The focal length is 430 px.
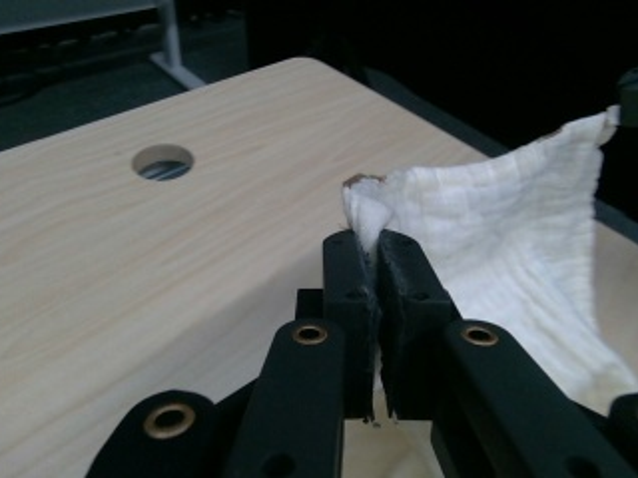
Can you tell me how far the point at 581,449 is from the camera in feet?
0.158

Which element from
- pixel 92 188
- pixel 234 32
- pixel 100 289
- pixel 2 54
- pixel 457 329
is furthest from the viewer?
pixel 234 32

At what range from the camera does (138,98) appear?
62.22 inches

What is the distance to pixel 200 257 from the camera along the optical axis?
30.2cm

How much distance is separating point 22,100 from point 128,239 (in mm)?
1562

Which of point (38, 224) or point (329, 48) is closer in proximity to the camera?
point (38, 224)

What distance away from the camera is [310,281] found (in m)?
0.300

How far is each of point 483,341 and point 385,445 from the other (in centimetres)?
18.7

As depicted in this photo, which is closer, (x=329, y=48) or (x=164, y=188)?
(x=164, y=188)

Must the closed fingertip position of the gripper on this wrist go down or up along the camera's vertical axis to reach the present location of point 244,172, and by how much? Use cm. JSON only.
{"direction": "up", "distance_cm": 6.4}

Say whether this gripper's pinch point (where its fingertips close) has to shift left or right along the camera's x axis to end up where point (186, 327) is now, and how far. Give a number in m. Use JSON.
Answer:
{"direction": "left", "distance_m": 0.093}

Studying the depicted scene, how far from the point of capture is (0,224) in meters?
0.301

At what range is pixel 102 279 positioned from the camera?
280 mm

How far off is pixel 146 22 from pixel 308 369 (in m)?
2.228

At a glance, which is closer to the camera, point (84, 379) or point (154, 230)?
point (84, 379)

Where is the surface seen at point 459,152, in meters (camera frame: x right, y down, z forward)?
(0.141, -0.087, 0.430)

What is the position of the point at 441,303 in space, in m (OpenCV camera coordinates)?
(0.022, 0.011, 0.076)

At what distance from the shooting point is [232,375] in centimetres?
24.8

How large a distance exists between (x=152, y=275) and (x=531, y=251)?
23.1cm

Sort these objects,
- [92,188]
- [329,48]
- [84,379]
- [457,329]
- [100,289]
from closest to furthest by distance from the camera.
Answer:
[457,329] → [84,379] → [100,289] → [92,188] → [329,48]

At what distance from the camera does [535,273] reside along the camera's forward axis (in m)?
0.225

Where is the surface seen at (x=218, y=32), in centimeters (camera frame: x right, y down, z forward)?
(-46.5, -95.4, 200.3)

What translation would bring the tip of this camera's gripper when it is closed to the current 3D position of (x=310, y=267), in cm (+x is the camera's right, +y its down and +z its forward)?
(-1.9, 1.3, 19.5)

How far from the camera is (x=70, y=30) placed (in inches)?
69.15

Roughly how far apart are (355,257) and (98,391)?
204 mm

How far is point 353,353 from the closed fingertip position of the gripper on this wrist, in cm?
3.8

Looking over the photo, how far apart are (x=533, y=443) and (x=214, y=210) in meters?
0.308
